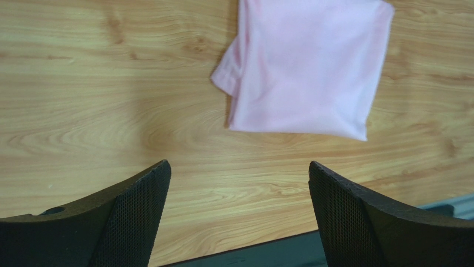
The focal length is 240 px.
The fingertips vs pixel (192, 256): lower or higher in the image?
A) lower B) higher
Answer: B
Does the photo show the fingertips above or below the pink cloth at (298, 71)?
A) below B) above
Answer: A
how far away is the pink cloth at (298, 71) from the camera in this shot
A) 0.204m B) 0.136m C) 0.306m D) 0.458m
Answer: C
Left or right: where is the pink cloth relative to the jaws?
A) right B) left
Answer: A
